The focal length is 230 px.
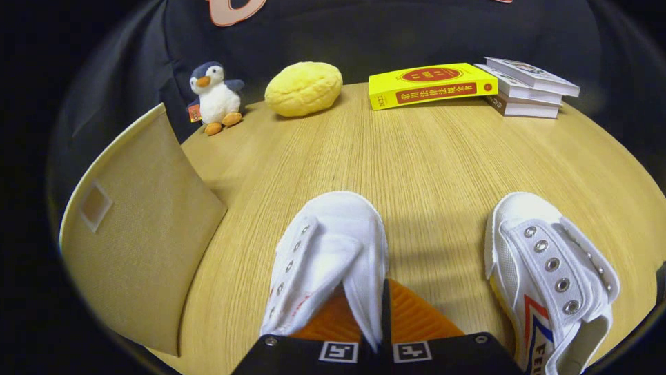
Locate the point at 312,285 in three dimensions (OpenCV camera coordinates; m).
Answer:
(-0.014, 0.064, 0.119)

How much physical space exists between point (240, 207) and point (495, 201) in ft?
1.025

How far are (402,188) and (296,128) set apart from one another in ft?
0.861

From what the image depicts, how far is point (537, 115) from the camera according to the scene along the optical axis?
300mm

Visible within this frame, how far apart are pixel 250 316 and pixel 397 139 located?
0.319 metres

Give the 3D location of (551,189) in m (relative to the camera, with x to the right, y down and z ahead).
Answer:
(0.266, 0.001, 0.182)

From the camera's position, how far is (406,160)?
0.919 feet

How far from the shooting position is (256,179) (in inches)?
12.78

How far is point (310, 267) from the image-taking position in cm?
13.2

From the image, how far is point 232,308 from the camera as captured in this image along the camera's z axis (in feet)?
0.587

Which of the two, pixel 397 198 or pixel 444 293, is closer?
pixel 444 293

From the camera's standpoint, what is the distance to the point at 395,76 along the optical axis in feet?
1.456

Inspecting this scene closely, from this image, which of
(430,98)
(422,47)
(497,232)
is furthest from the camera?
(422,47)

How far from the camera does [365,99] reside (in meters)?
0.460

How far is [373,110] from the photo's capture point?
0.406 metres

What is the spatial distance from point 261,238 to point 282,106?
0.314 m

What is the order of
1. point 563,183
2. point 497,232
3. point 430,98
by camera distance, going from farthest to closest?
point 430,98 → point 563,183 → point 497,232

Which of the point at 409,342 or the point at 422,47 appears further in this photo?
the point at 422,47

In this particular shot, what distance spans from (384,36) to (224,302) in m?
0.751

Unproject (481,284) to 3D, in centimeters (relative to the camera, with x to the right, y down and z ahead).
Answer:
(11.9, 9.4, 14.2)

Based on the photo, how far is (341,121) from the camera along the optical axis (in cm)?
40.0

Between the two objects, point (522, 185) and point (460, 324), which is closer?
point (460, 324)

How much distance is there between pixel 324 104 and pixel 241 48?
51.3 cm
